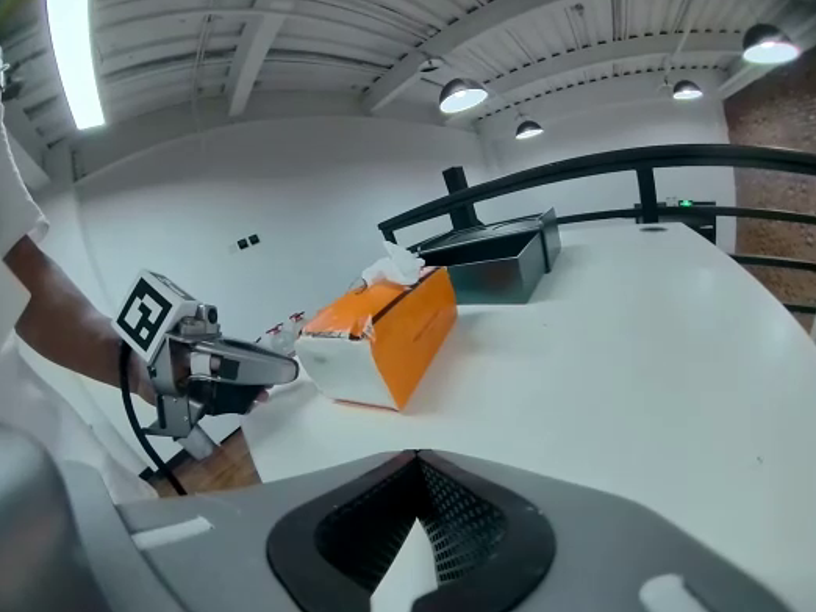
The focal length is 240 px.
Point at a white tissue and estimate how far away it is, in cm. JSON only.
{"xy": [400, 266], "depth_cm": 19.4}
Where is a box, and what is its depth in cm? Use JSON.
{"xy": [369, 348], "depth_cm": 16.5}
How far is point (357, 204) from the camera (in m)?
2.81
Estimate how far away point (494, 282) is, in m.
0.28
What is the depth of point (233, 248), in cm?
191.6
